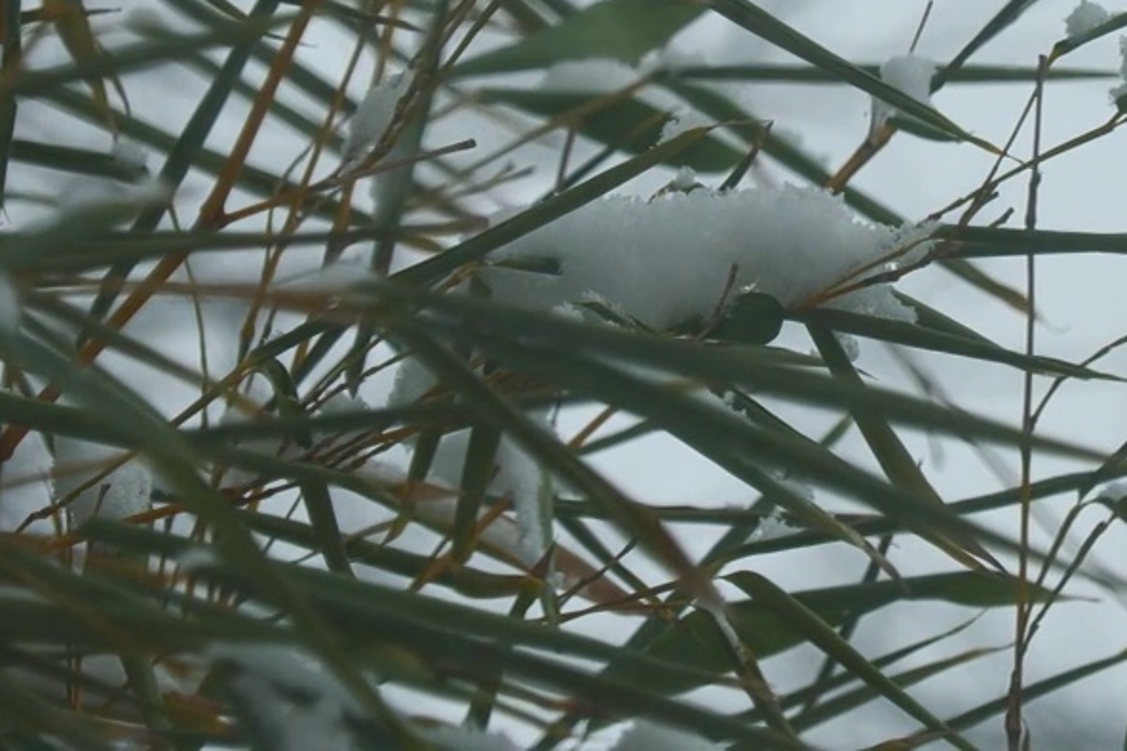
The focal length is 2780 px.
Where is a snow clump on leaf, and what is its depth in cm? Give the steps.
Location: (706, 255)
Endpoints: (491, 269), (924, 236)
Size in the image = √((924 - 491)² + (269 - 236)²) = 434 px
Real size ≈ 8.1 cm
Depth = focal length × real size / size in the image = 2780 × 8.1 / 434 = 51.9 cm
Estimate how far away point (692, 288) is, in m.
0.517
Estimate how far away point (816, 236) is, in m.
0.514
